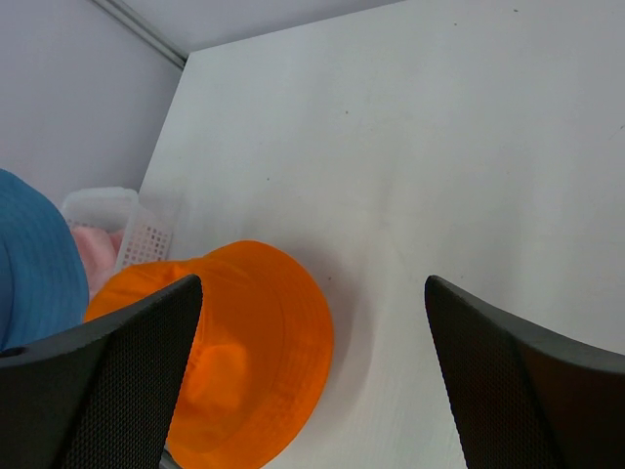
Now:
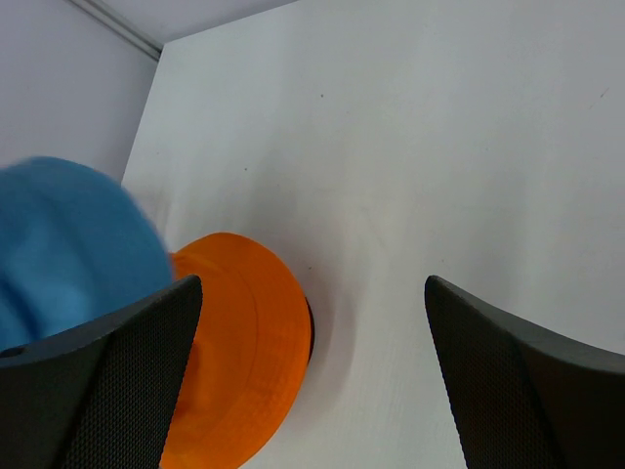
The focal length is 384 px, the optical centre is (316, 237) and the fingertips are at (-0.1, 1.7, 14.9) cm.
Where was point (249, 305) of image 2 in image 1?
[280, 312]
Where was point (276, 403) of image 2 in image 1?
[298, 407]
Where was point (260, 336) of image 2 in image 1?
[289, 342]
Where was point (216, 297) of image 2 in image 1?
[244, 303]
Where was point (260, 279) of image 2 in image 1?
[289, 288]
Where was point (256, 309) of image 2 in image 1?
[286, 316]
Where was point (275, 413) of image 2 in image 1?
[297, 418]
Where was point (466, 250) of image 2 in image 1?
[482, 266]
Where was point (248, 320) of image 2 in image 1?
[279, 326]
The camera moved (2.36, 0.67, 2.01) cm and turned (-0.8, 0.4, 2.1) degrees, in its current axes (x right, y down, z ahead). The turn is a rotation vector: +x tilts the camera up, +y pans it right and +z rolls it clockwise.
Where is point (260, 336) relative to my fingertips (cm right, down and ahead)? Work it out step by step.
Match in image 1: (289, 342)
Lens distortion: small
Without the rotation = (289, 342) rotated by (0.8, -0.4, -2.1) degrees = (290, 337)
Parallax in x = 290 − 260 = 30 px
Pixels from centre = 290 − 316 = -26 px
Depth = (focal length × move right − pixels from centre × move ahead) / parallax = (384 × 2.36 − (-26) × 2.01) / 30 = (906.24 − (-52.26)) / 30 = 958.5 / 30 = 31.9 cm
Right of the camera = (x − centre x) × depth / focal length = (260 − 316) × 31.9 / 384 = -4.7 cm
Down from the camera = (y − centre y) × depth / focal length = (336 − 237) × 31.9 / 384 = 8.2 cm
From the fingertips = (right, down, depth) − fingertips = (-4.7, 8.2, 31.9) − (-0.1, 1.7, 14.9) = (-4.6, 6.5, 17.0) cm
Would the fingertips close on that exact spot? no
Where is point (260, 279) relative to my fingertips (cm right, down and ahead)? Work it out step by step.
Match in image 1: (289, 288)
Lens distortion: small
Without the rotation = (289, 288) rotated by (0.8, -0.4, -2.1) degrees = (288, 284)
Parallax in x = 288 − 260 = 28 px
Pixels from centre = 288 − 316 = -28 px
Depth = (focal length × move right − pixels from centre × move ahead) / parallax = (384 × 2.36 − (-28) × 2.01) / 28 = (906.24 − (-56.28)) / 28 = 962.52 / 28 = 34.4 cm
Right of the camera = (x − centre x) × depth / focal length = (260 − 316) × 34.4 / 384 = -5.0 cm
Down from the camera = (y − centre y) × depth / focal length = (279 − 237) × 34.4 / 384 = 3.8 cm
From the fingertips = (right, down, depth) − fingertips = (-5.0, 3.8, 34.4) − (-0.1, 1.7, 14.9) = (-4.9, 2.1, 19.5) cm
Would the fingertips close on that exact spot? no
